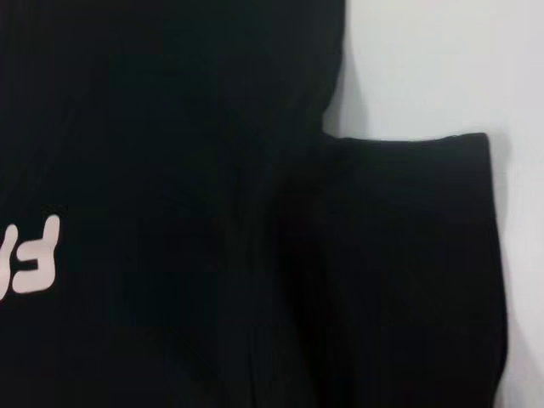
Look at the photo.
[request] Which one's further back, pixel 45,209 or pixel 394,197?
[reply] pixel 45,209
[request] Estimate depth: the sleeve at 408,272. Use centimeters. A rough figure will do. Just the number.
[reply] 22
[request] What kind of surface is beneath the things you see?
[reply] A plain white surface.
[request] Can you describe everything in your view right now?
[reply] A black garment, which looks like a T-shirt, fills most of the view, with a short sleeve sticking out to the right. Part of some pale, rounded lettering is visible on it at the left edge. Beneath it is a plain white surface, showing along the right side.
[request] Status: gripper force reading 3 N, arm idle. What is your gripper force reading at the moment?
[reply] 3 N.
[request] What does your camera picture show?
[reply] It shows a close view of part of a dark piece of clothing with pale lettering, laid out on a white background.
